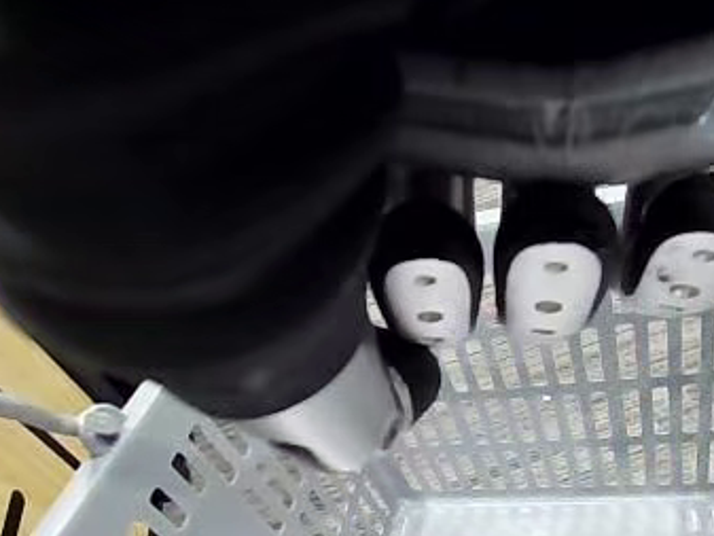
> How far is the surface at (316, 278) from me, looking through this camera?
About 7.0 cm.
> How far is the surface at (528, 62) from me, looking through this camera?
About 7.2 cm.
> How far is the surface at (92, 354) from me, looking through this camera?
About 7.0 cm.
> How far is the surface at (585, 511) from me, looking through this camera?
About 36.2 cm.
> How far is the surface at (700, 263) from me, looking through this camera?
About 8.7 cm.
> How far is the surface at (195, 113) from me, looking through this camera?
About 5.5 cm.
